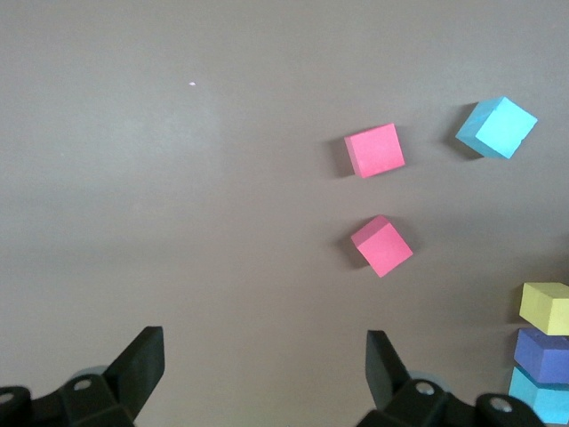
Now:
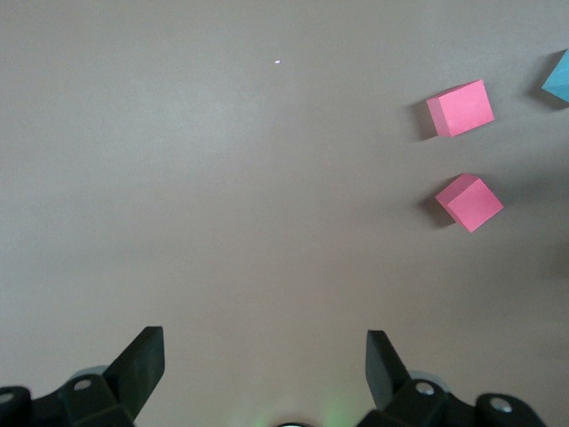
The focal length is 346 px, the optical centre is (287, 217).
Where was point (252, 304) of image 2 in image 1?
hidden
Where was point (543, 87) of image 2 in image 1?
[457, 136]
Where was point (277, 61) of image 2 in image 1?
[192, 83]
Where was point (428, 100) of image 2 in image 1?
[346, 139]
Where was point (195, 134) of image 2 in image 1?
[99, 151]
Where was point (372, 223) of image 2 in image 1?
[285, 260]
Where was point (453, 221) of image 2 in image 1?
[365, 263]
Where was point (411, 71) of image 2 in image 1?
[329, 107]
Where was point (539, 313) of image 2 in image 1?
[450, 361]
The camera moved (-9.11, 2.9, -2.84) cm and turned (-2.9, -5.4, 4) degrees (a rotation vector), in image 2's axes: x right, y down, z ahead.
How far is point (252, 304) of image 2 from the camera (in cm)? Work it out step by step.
Same point in image 1: hidden, so can't triangulate
Depth ≈ 64.9 cm
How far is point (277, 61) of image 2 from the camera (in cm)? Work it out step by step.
Same point in image 1: (192, 83)
Lens distortion: small
Corrected for the turn = (192, 83) rotated by (2.9, 5.4, -4) degrees = (215, 72)
Disparity in x = 215 − 277 = -62 px
Pixels from centre = 215 − 287 = -72 px
Depth = (focal length × move right − pixels from centre × move ahead) / disparity = (346 × (-9.11) − (-72) × (-2.84)) / (-62) = (-3152.06 − 204.48) / (-62) = -3356.54 / (-62) = 54.1 cm
